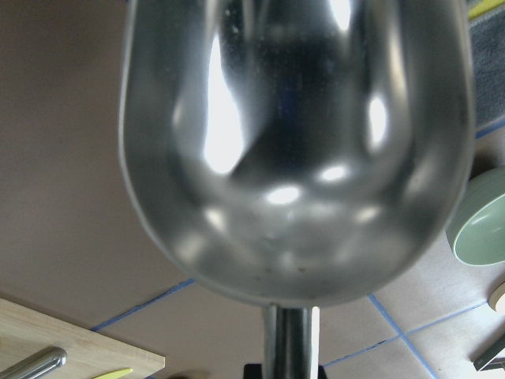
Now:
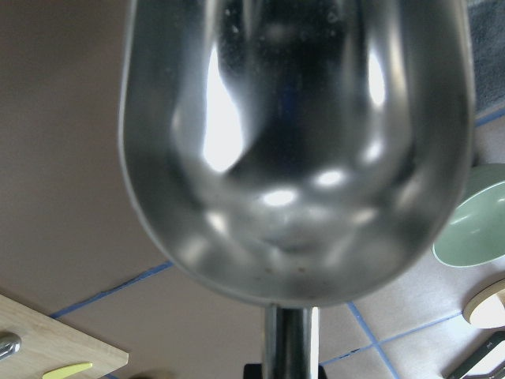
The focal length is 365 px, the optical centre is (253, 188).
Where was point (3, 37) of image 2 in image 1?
[31, 93]
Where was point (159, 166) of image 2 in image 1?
moved
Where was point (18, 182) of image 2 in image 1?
[54, 217]
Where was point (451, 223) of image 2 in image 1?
[471, 222]
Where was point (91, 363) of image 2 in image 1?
[131, 368]
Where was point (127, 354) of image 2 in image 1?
[164, 359]
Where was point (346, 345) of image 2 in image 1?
[372, 338]
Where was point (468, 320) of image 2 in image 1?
[494, 308]
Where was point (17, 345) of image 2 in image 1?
[64, 358]
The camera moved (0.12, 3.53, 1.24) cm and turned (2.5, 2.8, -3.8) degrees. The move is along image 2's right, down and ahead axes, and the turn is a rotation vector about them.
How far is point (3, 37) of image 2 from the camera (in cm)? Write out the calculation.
In image 1: (31, 93)
Lens distortion: small
Without the rotation = (31, 93) rotated by (-2.5, -2.8, 3.8) degrees = (15, 92)
Parallax in y = 92 - 37 = 55 px
Pixels from centre = 92 - 188 = -96 px
Depth = (focal length · move down - pixels from centre · move ahead) / parallax = (365 · 3.53 - (-96) · 1.24) / 55 = (1288.45 - (-119.04)) / 55 = 1407.49 / 55 = 25.6 cm
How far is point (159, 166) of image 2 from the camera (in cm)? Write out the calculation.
In image 1: it moved, so can't triangulate
Estimated depth ≈ 9.2 cm
